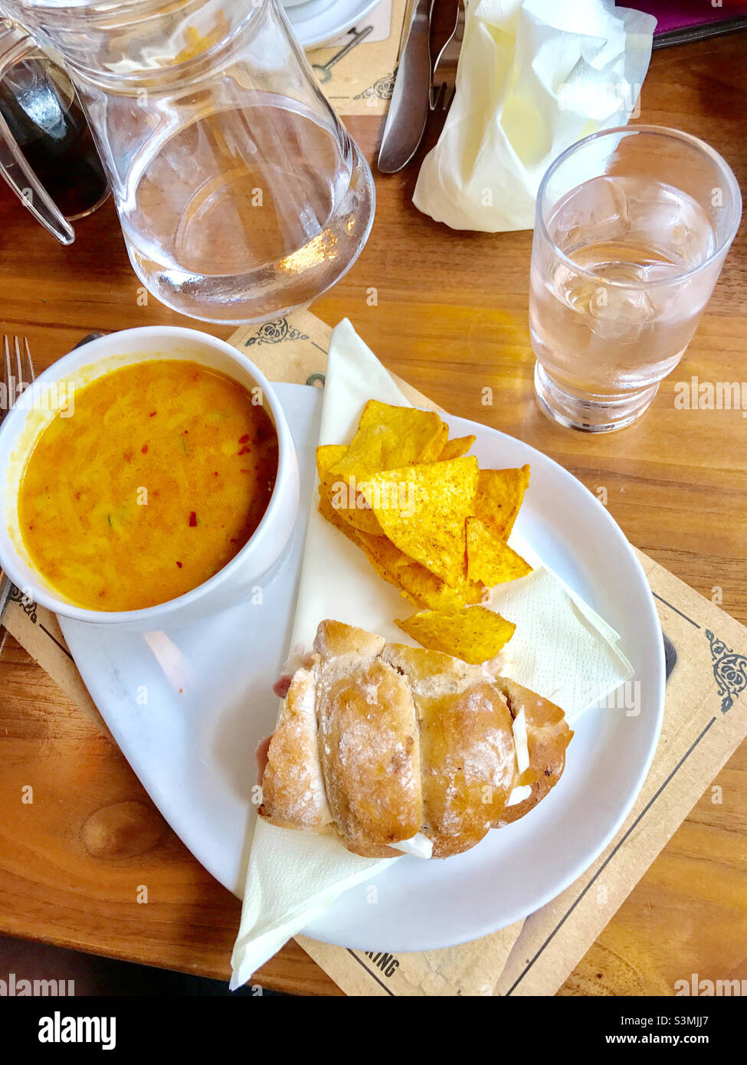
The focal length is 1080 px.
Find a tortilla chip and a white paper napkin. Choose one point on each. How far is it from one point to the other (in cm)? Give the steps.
Tortilla chip: pixel (428, 512), depth ≈ 43.1 cm
White paper napkin: pixel (375, 607), depth ≈ 44.6 cm
Difference in the image plane ≈ 4.4 cm
Depth difference = 44.6 − 43.1 = 1.5 cm
Total distance = √(difference in the image plane² + depth difference²) = √(4.4² + 1.5²) = 4.6 cm
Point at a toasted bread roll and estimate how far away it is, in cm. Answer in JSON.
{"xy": [406, 747], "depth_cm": 39.7}
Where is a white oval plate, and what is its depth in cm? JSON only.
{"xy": [243, 712], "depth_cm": 44.6}
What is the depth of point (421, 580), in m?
0.432
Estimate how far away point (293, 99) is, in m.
0.536
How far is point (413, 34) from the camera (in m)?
0.572
